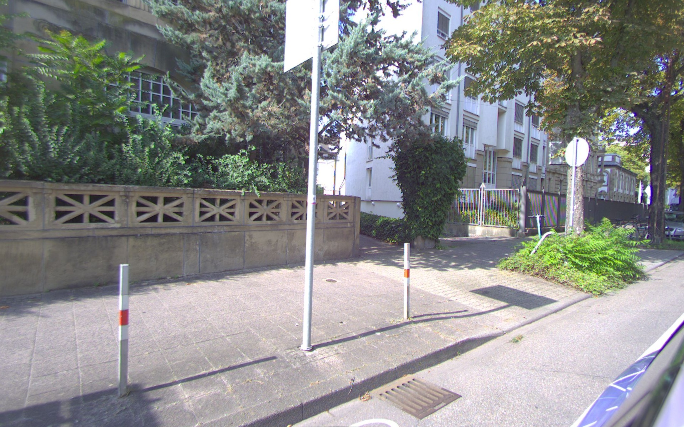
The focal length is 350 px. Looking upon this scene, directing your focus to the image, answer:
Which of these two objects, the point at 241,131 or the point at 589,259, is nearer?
the point at 241,131

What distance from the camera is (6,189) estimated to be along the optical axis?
427 centimetres

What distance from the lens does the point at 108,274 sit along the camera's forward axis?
4.97 metres

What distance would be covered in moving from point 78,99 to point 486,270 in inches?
318

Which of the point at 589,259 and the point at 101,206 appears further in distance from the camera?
the point at 589,259

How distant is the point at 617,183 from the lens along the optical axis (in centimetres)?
5452

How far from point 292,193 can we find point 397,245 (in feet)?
15.0

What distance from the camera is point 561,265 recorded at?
731 cm

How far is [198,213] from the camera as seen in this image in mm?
6533

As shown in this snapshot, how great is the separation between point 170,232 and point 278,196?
204cm

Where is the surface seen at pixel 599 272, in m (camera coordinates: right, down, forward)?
(5.30, 1.22, 7.15)

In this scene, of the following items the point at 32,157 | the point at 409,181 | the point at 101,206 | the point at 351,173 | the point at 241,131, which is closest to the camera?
the point at 32,157

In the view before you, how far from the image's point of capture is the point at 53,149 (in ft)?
15.2

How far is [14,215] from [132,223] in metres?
1.28

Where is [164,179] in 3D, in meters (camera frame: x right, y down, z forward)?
(-2.85, -0.47, 5.82)

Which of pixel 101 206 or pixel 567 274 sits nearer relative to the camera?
pixel 101 206

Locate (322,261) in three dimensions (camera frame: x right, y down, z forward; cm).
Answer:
(-30, 105, 739)

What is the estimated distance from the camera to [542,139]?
32.5m

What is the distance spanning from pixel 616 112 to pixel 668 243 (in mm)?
11171

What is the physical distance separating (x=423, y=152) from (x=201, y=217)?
240 inches

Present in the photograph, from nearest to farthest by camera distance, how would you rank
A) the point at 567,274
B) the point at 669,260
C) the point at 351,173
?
the point at 567,274, the point at 669,260, the point at 351,173

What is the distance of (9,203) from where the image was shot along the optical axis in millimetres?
4327

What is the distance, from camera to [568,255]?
7403 mm
